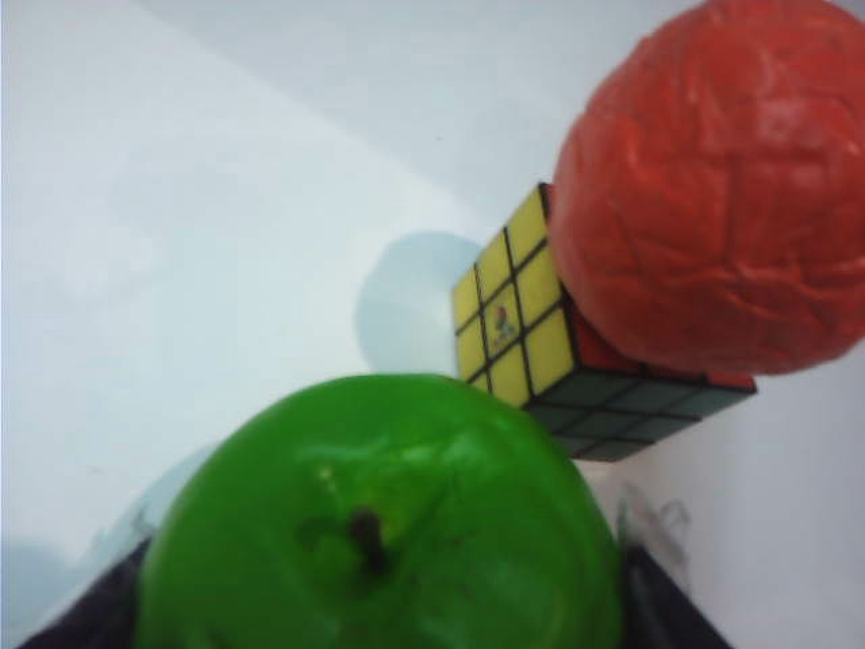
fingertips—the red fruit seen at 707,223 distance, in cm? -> 7.3
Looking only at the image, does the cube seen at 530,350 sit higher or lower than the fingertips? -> higher
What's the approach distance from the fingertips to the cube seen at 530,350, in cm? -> 6.4
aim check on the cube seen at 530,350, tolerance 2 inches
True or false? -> true
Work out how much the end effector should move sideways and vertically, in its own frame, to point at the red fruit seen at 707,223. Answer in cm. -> right by 4.9, up by 4.7
